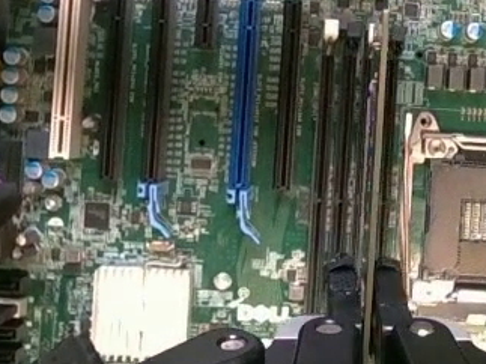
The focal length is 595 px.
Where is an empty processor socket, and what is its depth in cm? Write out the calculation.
Position in the image: (477, 215)
Opposite edges: (472, 278), (481, 165)
Apparent size = sqrt((481 - 472)^2 + (278 - 165)^2) = 113 px
True size ≈ 5.5 cm
Depth = focal length * true size / apparent size = 595 * 5.5 / 113 = 29.0 cm
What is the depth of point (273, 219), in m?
0.285
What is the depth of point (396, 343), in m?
0.109
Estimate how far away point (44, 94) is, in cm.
28.0
